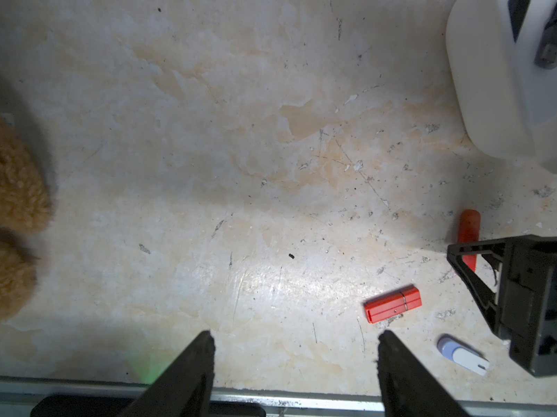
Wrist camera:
<question>Is the red flash drive at (395, 303) leftward or rightward of the gripper?</question>
<answer>right</answer>
<question>Along the direction of approach, how far does the red flash drive at (395, 303) lie ahead of the tips (cm)?</question>
<answer>9.9</answer>
